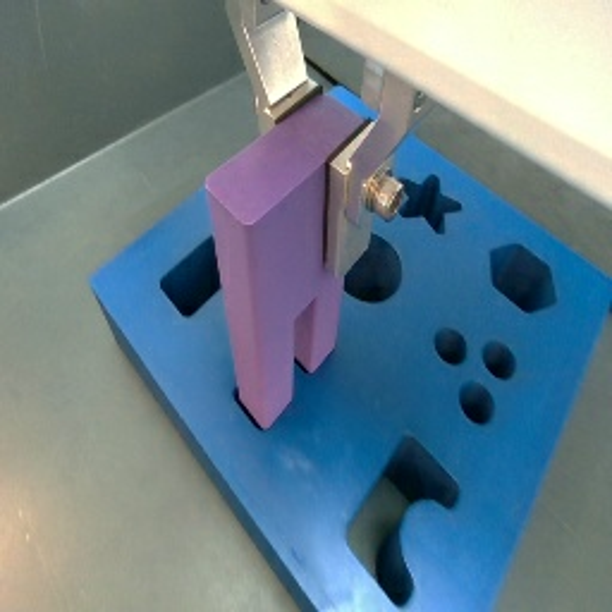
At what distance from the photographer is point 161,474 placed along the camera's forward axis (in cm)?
21.6

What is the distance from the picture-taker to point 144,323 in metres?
0.201

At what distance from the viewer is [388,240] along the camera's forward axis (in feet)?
0.783

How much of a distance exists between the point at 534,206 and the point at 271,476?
277mm

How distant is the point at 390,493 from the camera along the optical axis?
21.3 centimetres

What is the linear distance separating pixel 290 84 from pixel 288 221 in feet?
0.126

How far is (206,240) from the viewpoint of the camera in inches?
9.11

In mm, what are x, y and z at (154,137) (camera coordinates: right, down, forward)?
(-138, -120, 354)

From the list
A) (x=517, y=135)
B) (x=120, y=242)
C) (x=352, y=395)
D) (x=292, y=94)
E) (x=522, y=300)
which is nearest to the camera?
(x=517, y=135)

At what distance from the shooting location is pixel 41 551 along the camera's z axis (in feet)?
0.639

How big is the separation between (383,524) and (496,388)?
8.2 centimetres

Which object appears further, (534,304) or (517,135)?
(534,304)

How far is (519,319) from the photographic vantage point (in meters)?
0.217

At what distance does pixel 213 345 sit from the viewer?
0.198 m

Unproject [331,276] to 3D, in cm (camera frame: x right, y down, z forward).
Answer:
(1.3, -0.9, 15.6)

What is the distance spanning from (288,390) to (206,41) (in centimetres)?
31.0

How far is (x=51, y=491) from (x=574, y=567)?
292 mm

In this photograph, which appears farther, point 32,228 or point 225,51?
point 225,51

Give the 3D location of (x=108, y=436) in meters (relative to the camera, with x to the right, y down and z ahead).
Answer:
(-0.115, 0.059, 0.224)

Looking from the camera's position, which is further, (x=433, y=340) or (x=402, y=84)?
(x=433, y=340)

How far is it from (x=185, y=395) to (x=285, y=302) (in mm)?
76

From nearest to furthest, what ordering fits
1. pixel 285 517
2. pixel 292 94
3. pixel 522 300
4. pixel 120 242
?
pixel 292 94, pixel 285 517, pixel 522 300, pixel 120 242

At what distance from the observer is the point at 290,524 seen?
0.528 feet
